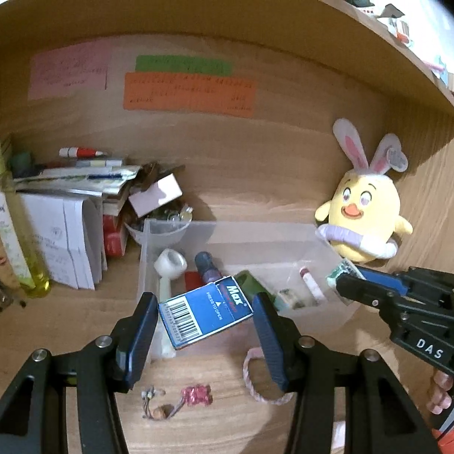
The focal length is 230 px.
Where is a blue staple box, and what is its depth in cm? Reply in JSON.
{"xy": [213, 312], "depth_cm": 11.7}
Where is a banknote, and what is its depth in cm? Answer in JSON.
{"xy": [340, 270], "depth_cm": 16.7}
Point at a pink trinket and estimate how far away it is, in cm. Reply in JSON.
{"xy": [197, 395], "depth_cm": 18.7}
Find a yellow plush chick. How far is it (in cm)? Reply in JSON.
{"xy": [360, 219], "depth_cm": 33.2}
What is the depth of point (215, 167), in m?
0.380
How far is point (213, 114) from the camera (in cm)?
32.6
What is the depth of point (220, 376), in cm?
20.8
